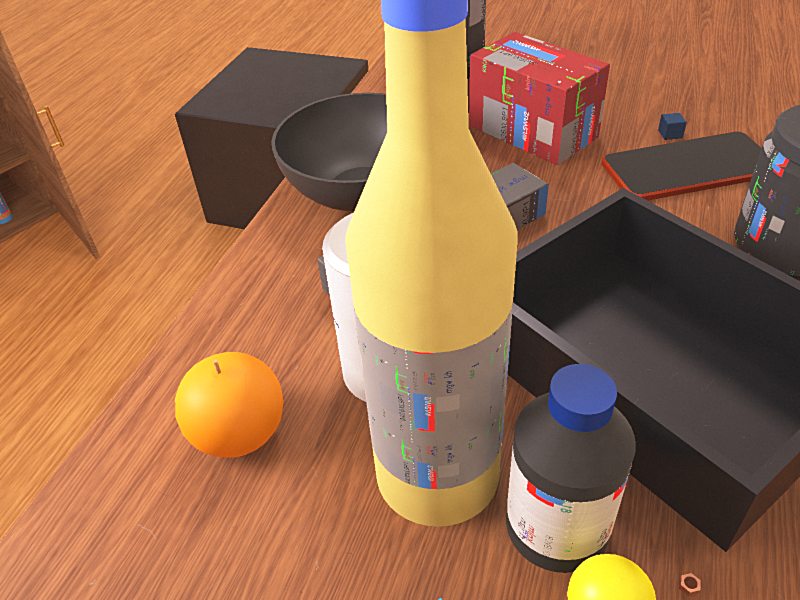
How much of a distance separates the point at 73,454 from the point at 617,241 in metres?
0.425

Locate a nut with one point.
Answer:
(691, 579)

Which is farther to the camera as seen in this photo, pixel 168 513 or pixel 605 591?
pixel 168 513

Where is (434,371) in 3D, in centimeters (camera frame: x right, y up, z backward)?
(1.6, -3.2, -32.5)

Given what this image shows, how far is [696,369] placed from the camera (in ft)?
1.611

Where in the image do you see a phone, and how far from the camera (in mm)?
(684,165), 658 mm

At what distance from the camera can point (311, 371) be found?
0.512 metres

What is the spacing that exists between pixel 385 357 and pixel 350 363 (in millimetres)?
138

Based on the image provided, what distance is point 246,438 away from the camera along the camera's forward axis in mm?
431

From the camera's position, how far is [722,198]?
63.3cm

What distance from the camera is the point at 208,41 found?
10.483 feet

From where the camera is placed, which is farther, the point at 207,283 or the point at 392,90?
the point at 207,283

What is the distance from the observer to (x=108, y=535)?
427 mm

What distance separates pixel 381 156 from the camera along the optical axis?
288 millimetres

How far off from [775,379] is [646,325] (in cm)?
9.0

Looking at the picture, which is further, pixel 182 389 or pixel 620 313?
pixel 620 313

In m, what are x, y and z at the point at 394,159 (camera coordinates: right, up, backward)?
(-0.002, 0.054, -0.279)

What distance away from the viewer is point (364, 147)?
0.700 m

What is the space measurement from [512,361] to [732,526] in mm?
164
